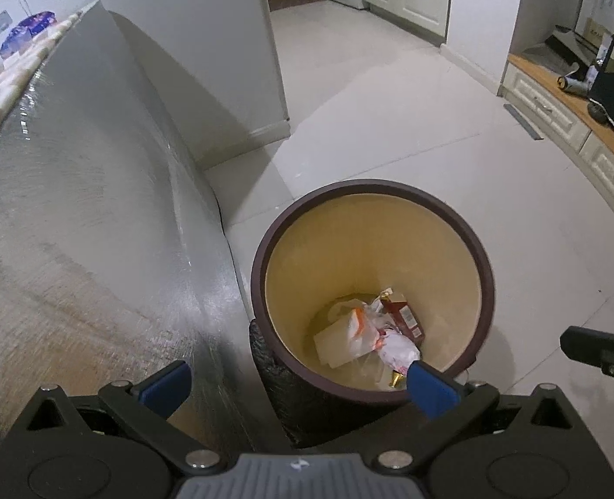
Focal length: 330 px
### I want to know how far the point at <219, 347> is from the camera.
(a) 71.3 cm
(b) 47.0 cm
(b) 47.0 cm

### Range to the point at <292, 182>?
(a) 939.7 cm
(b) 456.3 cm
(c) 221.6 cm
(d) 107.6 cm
(d) 107.6 cm

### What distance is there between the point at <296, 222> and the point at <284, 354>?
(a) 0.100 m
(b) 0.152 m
(b) 0.152 m

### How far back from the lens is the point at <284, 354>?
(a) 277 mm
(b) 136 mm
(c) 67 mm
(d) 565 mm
(a) 277 mm

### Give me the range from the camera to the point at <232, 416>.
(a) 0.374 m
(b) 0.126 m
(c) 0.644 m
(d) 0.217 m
(a) 0.374 m

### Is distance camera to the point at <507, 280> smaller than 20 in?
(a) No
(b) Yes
(a) No

